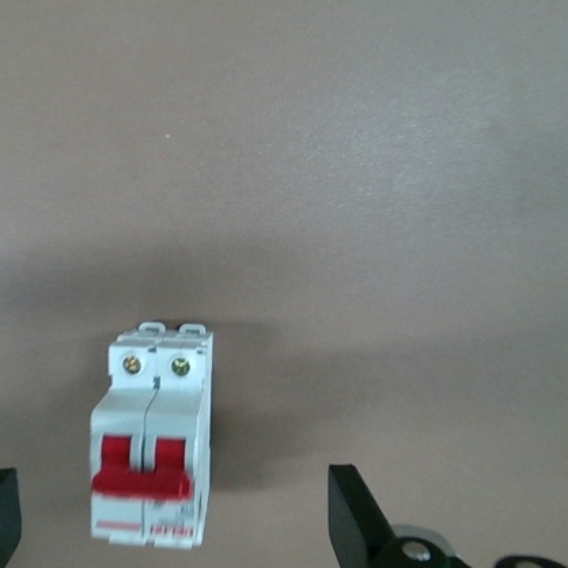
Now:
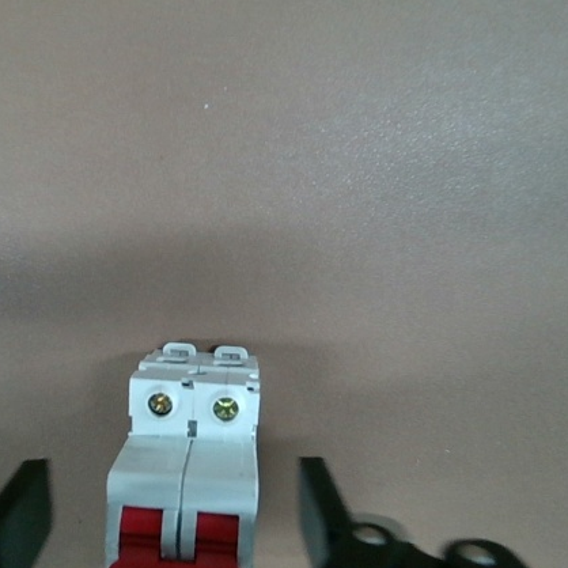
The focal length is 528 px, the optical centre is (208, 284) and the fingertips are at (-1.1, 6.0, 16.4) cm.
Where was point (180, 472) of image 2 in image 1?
[143, 410]
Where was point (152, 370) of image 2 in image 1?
[127, 340]
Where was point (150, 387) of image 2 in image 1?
[124, 352]
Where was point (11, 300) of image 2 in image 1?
[19, 292]
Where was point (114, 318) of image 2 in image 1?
[101, 304]
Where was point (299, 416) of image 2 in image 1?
[248, 377]
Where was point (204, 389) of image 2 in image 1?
[164, 352]
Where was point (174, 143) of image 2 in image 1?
[144, 165]
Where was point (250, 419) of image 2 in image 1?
[199, 374]
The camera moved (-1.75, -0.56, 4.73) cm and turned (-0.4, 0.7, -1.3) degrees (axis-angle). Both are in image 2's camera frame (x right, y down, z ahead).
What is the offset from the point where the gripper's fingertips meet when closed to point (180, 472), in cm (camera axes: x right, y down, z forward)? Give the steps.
Same point in image 1: (143, 410)
Lens distortion: small
Corrected for the turn = (143, 410) rotated by (0.4, -0.7, 1.3) degrees = (134, 405)
Shift in y = 405 − 472 = -67 px
Pixels from centre = 405 − 284 = 121 px
Depth = (focal length × move down − pixels from centre × move ahead) / shift = (528 × (-0.56) − 121 × 4.73) / (-67) = (-295.68 − 572.33) / (-67) = -868.01 / (-67) = 13.0 cm
Right of the camera = (x − centre x) × depth / focal length = (180 − 208) × 13.0 / 528 = -0.7 cm
Down from the camera = (y − centre y) × depth / focal length = (472 − 284) × 13.0 / 528 = 4.6 cm
From the fingertips = (right, down, depth) − fingertips = (-0.7, 4.6, 13.0) − (-1.1, 6.0, 16.4) = (0.4, -1.4, -3.4) cm
Between the fingers? maybe
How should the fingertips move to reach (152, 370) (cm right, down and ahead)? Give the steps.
Same point in image 1: (127, 340)
Lens distortion: small
Corrected for the turn = (127, 340) rotated by (0.4, -0.7, 1.3) degrees = (119, 334)
Shift in y = 334 − 370 = -36 px
Pixels from centre = 334 − 284 = 50 px
Depth = (focal length × move down − pixels from centre × move ahead) / shift = (528 × (-0.56) − 50 × 4.73) / (-36) = (-295.68 − 236.5) / (-36) = -532.18 / (-36) = 14.8 cm
Right of the camera = (x − centre x) × depth / focal length = (152 − 208) × 14.8 / 528 = -1.6 cm
Down from the camera = (y − centre y) × depth / focal length = (370 − 284) × 14.8 / 528 = 2.4 cm
From the fingertips = (right, down, depth) − fingertips = (-1.6, 2.4, 14.8) − (-1.1, 6.0, 16.4) = (-0.5, -3.6, -1.6) cm
Between the fingers? no
